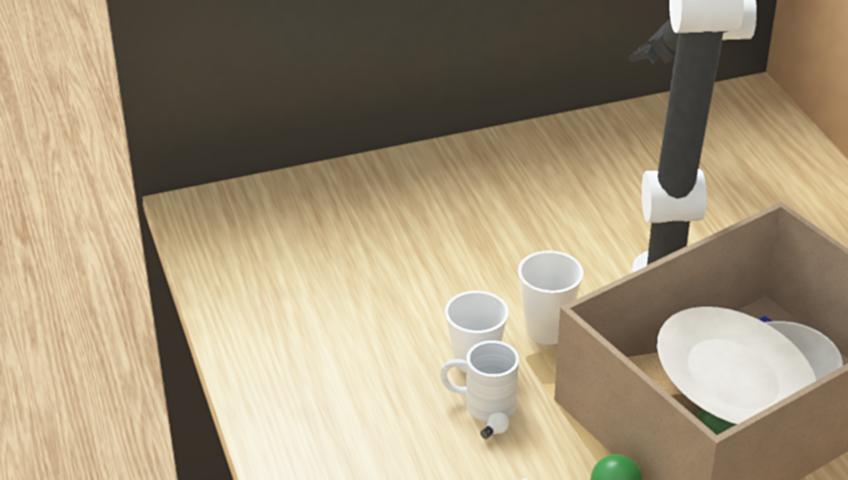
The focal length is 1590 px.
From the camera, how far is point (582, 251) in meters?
2.454

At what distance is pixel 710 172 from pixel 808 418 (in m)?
0.693

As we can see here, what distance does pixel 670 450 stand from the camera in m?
1.994

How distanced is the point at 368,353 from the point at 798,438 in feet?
2.024

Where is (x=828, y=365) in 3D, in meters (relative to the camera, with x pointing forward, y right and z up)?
(2.206, 0.560, -0.174)

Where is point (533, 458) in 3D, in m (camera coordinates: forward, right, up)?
(2.115, 0.145, -0.290)

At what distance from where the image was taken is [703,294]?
2.264 m

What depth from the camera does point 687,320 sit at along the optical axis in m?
2.172

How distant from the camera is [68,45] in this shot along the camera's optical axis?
4.357m

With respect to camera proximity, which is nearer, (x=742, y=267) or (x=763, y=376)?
(x=763, y=376)

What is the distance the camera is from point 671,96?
2136 mm

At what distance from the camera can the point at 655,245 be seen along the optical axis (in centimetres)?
232.0

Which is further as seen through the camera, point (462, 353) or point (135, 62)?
point (135, 62)

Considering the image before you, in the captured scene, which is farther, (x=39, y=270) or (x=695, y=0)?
(x=39, y=270)

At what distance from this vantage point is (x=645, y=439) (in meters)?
2.035

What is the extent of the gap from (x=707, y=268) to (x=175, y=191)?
0.878 metres

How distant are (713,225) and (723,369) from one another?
0.424 meters
